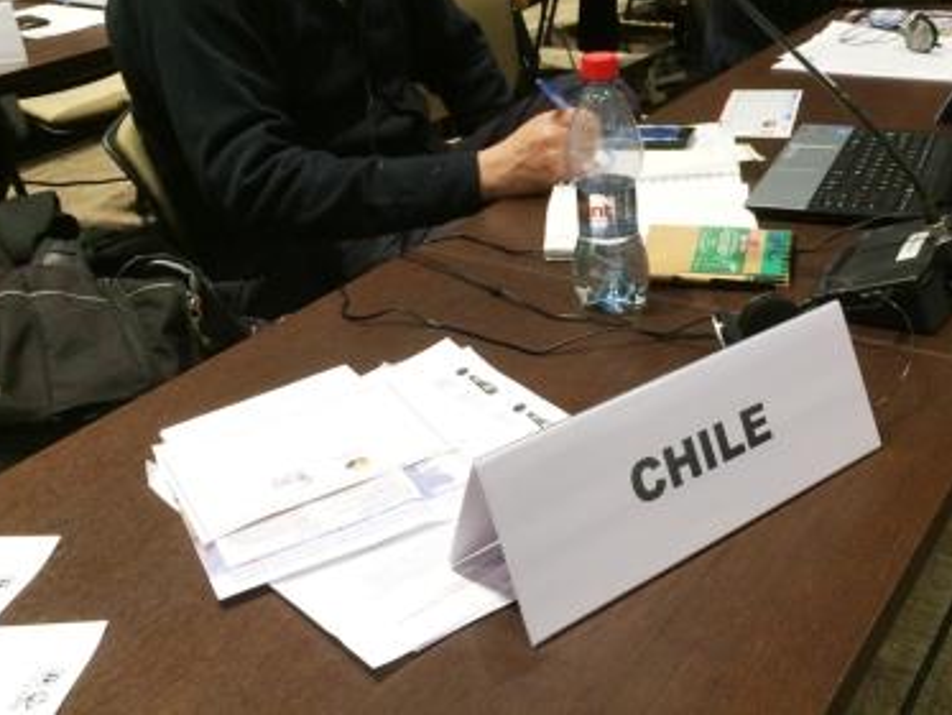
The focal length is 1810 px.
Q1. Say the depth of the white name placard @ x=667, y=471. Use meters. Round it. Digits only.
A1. 1.2

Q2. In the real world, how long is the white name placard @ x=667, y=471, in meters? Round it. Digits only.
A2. 0.3

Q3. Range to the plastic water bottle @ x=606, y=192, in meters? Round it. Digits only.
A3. 1.5

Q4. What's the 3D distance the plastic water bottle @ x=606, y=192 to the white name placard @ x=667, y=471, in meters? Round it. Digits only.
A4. 0.4

